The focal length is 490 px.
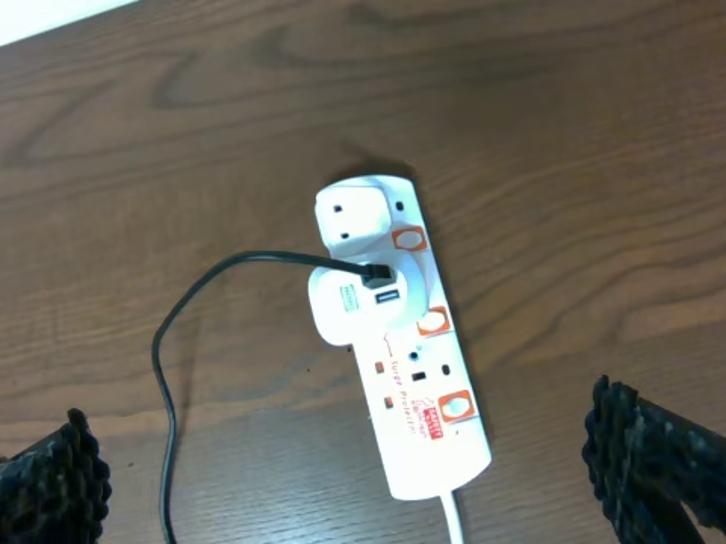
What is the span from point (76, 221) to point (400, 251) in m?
0.262

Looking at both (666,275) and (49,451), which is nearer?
(49,451)

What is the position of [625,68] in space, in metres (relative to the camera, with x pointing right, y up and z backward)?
(0.183, 0.142, -0.354)

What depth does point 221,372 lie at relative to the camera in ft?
1.140

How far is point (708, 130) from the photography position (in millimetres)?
344

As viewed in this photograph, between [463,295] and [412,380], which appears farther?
[463,295]

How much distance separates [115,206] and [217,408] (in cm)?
17.7

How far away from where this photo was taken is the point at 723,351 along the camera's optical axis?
324mm

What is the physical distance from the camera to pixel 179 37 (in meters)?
0.388

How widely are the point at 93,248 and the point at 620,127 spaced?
39.8cm

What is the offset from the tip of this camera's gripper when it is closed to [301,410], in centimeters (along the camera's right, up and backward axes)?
(-3.6, -6.2, -24.5)

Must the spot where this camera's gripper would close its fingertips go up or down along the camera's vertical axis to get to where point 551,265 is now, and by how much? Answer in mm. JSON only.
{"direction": "up", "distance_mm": 39}

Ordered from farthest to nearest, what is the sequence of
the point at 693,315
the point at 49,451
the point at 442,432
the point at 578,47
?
1. the point at 578,47
2. the point at 693,315
3. the point at 442,432
4. the point at 49,451

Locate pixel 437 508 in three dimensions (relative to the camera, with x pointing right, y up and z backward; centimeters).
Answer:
(4.8, -15.5, -32.4)

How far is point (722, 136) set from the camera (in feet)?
1.125

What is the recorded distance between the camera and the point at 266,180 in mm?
364

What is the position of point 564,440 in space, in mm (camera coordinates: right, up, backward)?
(129, -108, -324)

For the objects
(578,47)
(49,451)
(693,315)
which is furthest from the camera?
(578,47)

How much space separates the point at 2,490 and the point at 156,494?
31.6cm

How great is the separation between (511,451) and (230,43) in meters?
0.366

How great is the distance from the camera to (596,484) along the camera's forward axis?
0.287 ft

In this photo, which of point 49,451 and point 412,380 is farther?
point 412,380

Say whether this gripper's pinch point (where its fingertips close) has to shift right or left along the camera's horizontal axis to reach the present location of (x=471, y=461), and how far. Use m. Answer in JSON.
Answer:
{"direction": "right", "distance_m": 0.072}

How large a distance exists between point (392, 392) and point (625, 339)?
6.14 inches

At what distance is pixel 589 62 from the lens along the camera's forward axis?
1.172 feet

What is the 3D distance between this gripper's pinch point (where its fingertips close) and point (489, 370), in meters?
0.258

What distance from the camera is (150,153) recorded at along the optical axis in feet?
1.233
